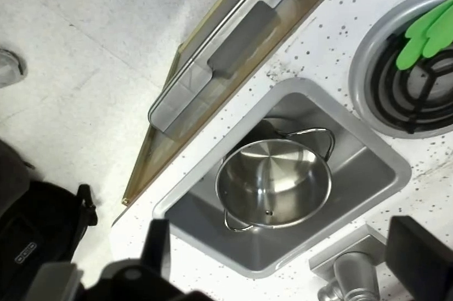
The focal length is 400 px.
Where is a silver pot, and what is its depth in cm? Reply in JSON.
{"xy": [273, 183], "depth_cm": 52.6}
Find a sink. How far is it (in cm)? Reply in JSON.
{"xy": [356, 178], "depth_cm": 48.2}
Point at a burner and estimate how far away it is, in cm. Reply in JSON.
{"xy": [438, 82], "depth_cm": 35.9}
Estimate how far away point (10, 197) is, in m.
1.098
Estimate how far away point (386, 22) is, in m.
0.327
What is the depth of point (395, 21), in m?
0.324
